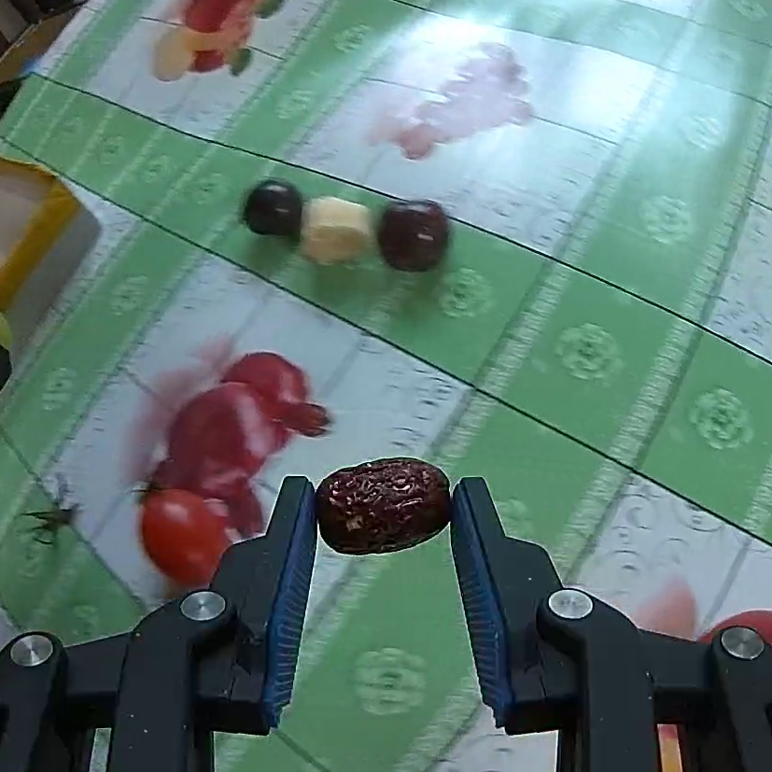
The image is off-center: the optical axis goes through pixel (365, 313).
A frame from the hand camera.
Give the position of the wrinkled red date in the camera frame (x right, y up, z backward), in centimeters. (0.4, -3.1, -11.6)
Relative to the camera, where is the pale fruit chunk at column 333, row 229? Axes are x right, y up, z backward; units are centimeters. (-1.5, 4.6, -21.9)
